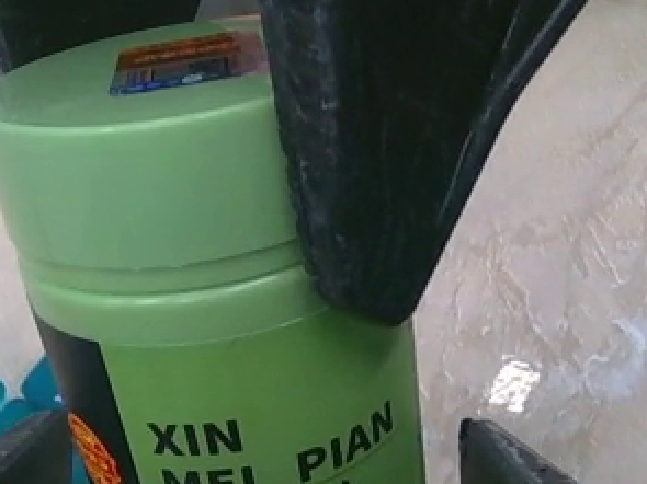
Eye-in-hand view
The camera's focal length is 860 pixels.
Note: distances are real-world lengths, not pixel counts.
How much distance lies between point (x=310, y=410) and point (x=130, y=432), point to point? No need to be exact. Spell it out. Two centimetres.
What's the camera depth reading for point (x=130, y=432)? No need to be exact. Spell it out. Ten centimetres.
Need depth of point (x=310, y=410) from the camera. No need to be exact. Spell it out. Ten centimetres.
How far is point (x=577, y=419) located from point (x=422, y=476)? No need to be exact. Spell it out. Seventeen centimetres.
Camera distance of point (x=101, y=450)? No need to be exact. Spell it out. Ten centimetres.
